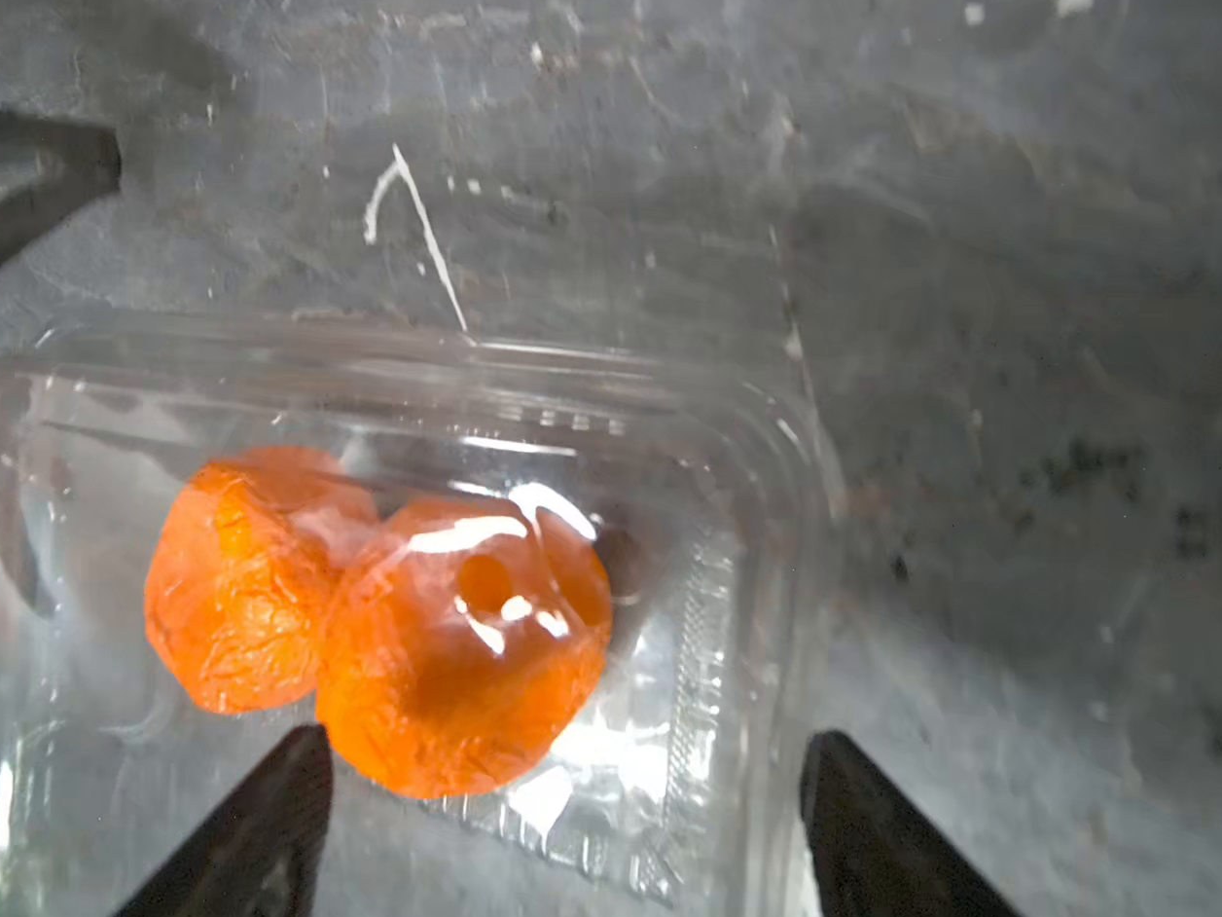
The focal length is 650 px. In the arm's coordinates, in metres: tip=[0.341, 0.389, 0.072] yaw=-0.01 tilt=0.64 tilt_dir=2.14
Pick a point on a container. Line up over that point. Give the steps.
Container: at (632, 858)
Going straight down, the gripper lands at: (675, 642)
Error right in the image ≈ -0.012 m
Error up in the image ≈ -0.048 m
Image right, in the arm's axes = (cos(yaw), sin(yaw)) = (cos(-0.01), sin(-0.01)) = (1.000, -0.010)
Image up, in the arm's axes = (-sin(yaw), cos(yaw)) = (0.010, 1.000)
Move = error right × image right + error up × image up = -0.012 × (1.000, -0.010) + (-0.048) × (0.010, 1.000) = (-0.012, -0.048) m
New position = tip + move = (0.341, 0.389) + (-0.012, -0.048) = (0.329, 0.341) m
Distance to move = √((-0.012)² + (-0.048)²) = 0.049 m
Lined up already (within 0.02 m)? 0.049 ≥ 0.02, so no
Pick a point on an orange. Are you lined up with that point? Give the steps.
Orange: at (269, 525)
Going straight down, the gripper lands at: (675, 642)
Error right in the image ≈ -0.077 m
Error up in the image ≈ 0.025 m
Image right, in the arm's axes = (cos(yaw), sin(yaw)) = (cos(-0.01), sin(-0.01)) = (1.000, -0.010)
Image up, in the arm's axes = (-sin(yaw), cos(yaw)) = (0.010, 1.000)
Move = error right × image right + error up × image up = -0.077 × (1.000, -0.010) + 0.025 × (0.010, 1.000) = (-0.077, 0.026) m
New position = tip + move = (0.341, 0.389) + (-0.077, 0.026) = (0.264, 0.415) m
Distance to move = √((-0.077)² + 0.026²) = 0.081 m
Lined up (within 0.02 m)? 0.081 ≥ 0.02, so no
